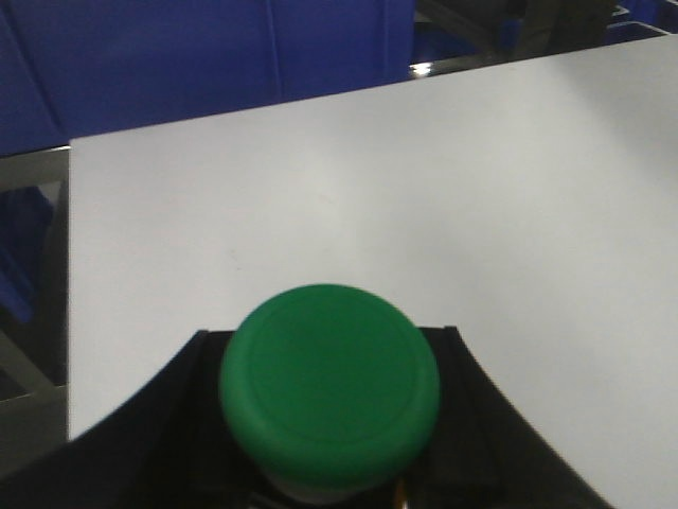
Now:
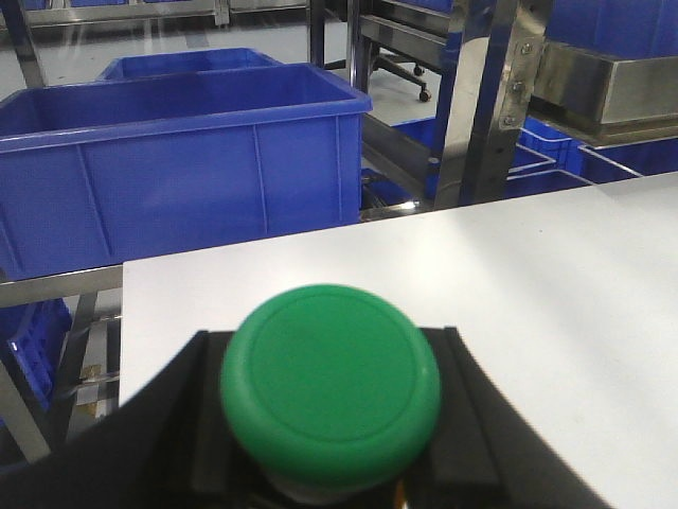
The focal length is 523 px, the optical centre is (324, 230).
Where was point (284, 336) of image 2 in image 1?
moved
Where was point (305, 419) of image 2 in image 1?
moved
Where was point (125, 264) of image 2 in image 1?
[73, 145]
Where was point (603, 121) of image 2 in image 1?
out of view
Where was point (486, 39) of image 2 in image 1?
out of view
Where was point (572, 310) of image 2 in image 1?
out of view
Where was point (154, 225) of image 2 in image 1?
[117, 86]
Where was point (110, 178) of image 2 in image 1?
[40, 10]
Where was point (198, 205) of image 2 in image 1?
[179, 54]
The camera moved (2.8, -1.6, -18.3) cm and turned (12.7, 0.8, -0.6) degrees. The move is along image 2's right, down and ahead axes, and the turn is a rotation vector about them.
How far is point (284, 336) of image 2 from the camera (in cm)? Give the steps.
Match in image 1: it moved, so can't triangulate
Estimated depth ~ 9.2 cm
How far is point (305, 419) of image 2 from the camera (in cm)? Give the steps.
Match in image 1: it moved, so can't triangulate
Estimated depth ~ 8.0 cm
